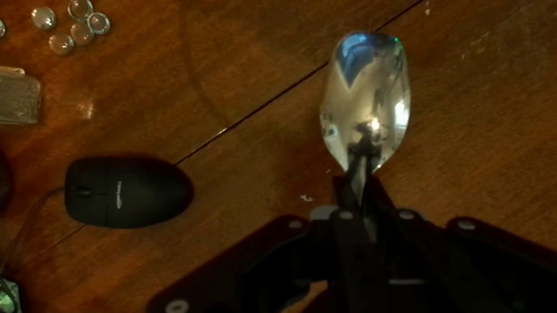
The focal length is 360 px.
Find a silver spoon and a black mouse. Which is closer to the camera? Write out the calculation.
Silver spoon: at (366, 97), depth: about 15.5 cm
Black mouse: at (128, 192), depth: about 29.2 cm
Comparison: 15.5 < 29.2
Closer to the camera: silver spoon
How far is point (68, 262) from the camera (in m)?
0.329
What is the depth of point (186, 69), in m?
0.320
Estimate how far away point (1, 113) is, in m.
0.295
